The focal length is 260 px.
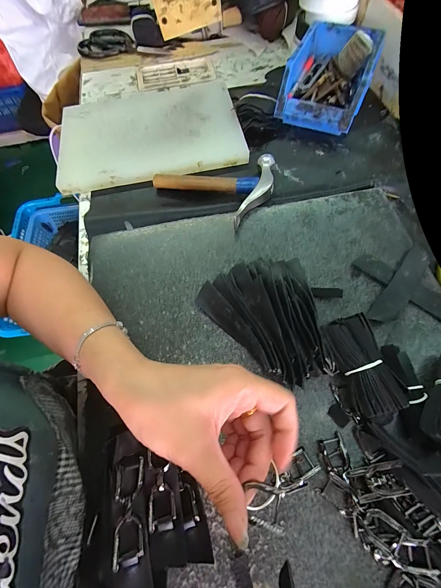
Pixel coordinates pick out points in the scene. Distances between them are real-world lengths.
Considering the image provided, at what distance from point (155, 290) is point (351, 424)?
9.81 inches

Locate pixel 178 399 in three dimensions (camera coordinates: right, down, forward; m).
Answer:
(-0.026, 0.066, 0.163)

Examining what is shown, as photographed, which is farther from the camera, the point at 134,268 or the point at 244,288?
the point at 134,268

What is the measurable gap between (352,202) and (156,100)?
1.240ft

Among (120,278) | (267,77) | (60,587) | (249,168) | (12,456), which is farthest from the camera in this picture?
(267,77)

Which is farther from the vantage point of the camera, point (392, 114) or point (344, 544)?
point (392, 114)

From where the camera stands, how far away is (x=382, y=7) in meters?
0.45

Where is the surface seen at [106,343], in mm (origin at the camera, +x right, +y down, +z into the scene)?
(-85, 37, 197)

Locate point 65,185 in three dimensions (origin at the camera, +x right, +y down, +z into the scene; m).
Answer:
(-0.230, -0.161, 0.395)

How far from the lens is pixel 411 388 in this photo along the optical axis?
242 millimetres

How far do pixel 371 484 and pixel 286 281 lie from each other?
19.4cm

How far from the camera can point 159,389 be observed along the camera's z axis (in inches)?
6.58

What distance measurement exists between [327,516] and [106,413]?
220 millimetres

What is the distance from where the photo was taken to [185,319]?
0.982 ft

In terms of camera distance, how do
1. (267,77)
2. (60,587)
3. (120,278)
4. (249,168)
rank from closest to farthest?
1. (60,587)
2. (120,278)
3. (249,168)
4. (267,77)

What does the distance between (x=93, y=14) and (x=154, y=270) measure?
68.9 cm

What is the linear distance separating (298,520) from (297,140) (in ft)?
1.61

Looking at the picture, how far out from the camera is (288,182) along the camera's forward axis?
15.78 inches

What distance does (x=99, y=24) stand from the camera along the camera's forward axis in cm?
59.0

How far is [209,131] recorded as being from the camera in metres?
0.42

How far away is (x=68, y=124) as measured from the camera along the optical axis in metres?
0.45

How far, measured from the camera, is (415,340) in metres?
0.28

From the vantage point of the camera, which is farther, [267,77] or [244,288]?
[267,77]
